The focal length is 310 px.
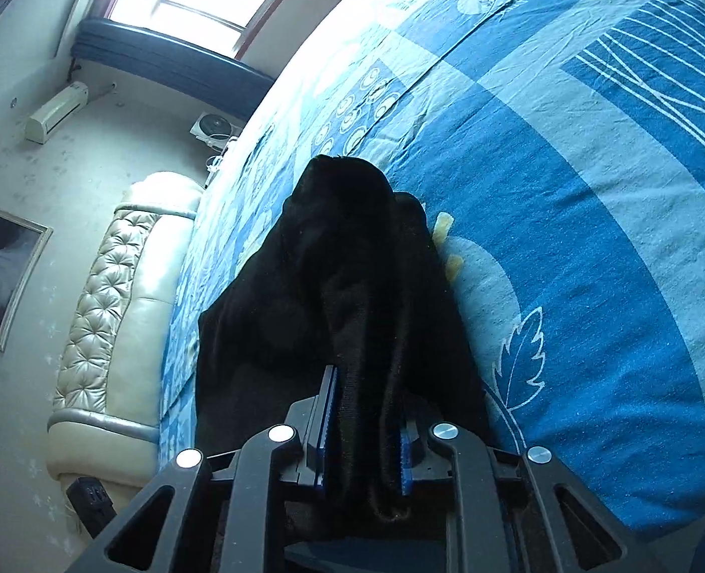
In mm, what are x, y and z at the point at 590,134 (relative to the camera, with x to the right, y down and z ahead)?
(100, -66, 90)

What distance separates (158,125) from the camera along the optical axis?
2.236 m

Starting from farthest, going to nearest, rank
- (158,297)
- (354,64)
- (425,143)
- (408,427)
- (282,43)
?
(282,43) > (158,297) > (354,64) > (425,143) > (408,427)

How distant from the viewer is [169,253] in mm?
1453

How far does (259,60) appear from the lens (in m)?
2.267

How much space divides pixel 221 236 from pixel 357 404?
0.750 m

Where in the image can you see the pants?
(341, 262)

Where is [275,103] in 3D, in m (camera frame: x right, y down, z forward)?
(-0.253, -0.589, 0.842)

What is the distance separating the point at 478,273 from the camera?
12.5 cm

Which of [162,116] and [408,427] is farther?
[162,116]

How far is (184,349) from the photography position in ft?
2.611

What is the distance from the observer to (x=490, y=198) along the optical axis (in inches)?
5.08

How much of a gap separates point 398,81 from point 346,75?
0.578 feet

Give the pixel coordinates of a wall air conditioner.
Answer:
(55,112)

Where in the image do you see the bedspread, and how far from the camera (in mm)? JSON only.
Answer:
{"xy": [612, 262], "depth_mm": 77}

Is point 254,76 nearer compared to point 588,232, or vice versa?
point 588,232

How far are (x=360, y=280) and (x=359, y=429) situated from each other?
0.061 m

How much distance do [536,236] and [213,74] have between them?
3.170 meters

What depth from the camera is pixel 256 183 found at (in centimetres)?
58.8

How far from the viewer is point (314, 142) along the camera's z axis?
0.364 meters
